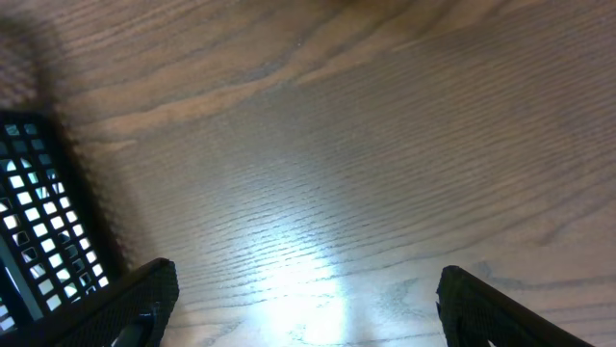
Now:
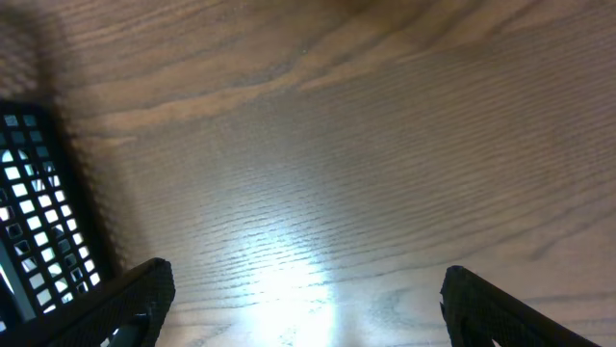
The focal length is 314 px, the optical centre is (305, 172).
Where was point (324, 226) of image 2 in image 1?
[328, 219]
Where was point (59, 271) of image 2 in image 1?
[67, 276]
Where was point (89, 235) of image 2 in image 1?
[95, 240]
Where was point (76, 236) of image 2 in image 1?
[83, 241]
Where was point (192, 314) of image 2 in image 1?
[201, 314]
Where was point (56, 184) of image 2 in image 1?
[60, 191]
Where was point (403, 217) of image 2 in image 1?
[408, 207]
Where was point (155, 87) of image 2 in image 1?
[152, 89]
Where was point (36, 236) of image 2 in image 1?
[42, 243]
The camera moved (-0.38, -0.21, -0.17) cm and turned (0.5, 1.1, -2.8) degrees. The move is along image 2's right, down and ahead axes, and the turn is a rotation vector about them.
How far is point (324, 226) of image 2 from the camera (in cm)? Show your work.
Match in image 1: (328, 219)
Lens distortion: small
Corrected for the turn = (328, 219) rotated by (-0.5, -1.1, 2.8) degrees = (320, 223)
Shift in x = 320 - 324 = -4 px, too small to triangulate
Depth by eye ~ 25.9 cm
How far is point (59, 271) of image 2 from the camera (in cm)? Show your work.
Match in image 1: (67, 276)
Lens distortion: small
Corrected for the turn = (67, 276) rotated by (-0.5, -1.1, 2.8) degrees = (52, 269)
Shift in x = 52 - 59 = -7 px, too small to triangulate
Depth by eye ~ 22.4 cm
